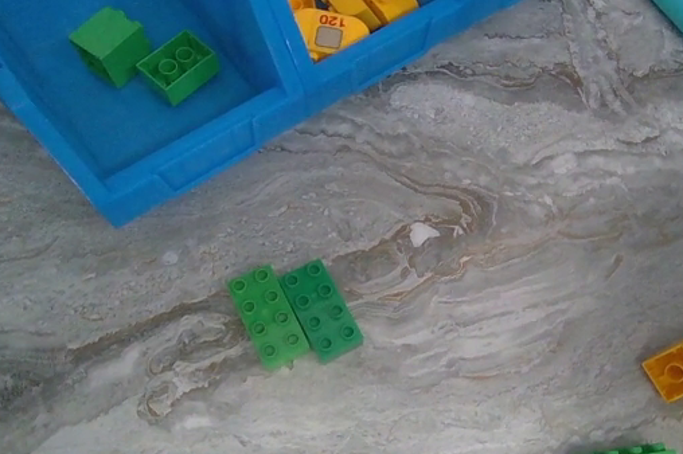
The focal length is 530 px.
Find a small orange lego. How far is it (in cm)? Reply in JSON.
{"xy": [678, 371], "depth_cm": 36.6}
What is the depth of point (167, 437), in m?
0.33
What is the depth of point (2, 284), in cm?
35.2
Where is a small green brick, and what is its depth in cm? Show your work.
Pixel: (319, 306)
Endpoints: (299, 269), (343, 353)
Apparent size = sqrt((343 - 299)^2 + (353 - 269)^2) = 95 px
Real size: about 6.4 cm
Depth = focal length * real size / apparent size = 530 * 6.4 / 95 = 35.7 cm
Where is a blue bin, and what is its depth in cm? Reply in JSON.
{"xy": [184, 139], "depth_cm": 33.5}
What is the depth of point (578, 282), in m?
0.40
